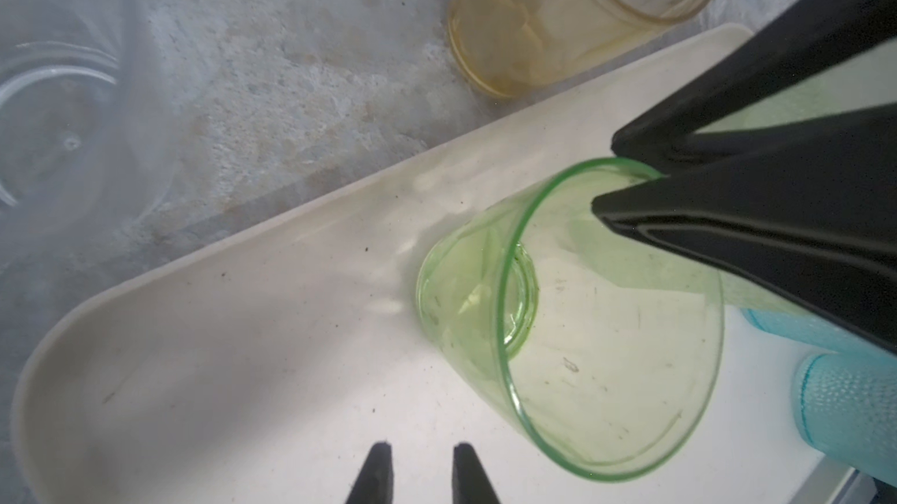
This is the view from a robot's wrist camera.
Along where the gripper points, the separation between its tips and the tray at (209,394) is 3.5 centimetres.
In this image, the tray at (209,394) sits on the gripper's left.
